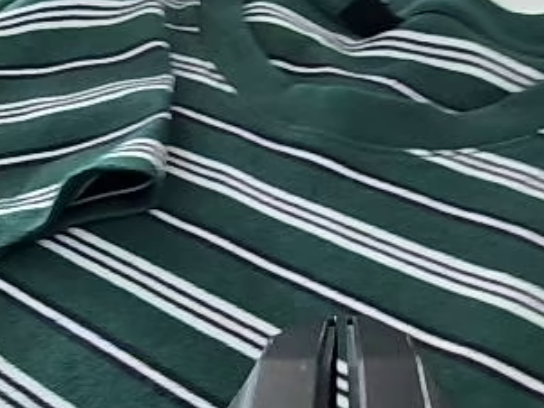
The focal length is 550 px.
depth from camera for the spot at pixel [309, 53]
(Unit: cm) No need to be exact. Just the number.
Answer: 20
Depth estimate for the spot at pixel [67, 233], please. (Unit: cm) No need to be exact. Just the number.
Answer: 16
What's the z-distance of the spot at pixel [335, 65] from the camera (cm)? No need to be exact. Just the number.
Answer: 19
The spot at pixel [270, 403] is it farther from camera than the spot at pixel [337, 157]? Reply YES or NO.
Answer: NO
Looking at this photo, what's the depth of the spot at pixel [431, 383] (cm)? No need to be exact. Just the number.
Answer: 7
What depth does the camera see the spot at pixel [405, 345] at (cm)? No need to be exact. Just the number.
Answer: 8
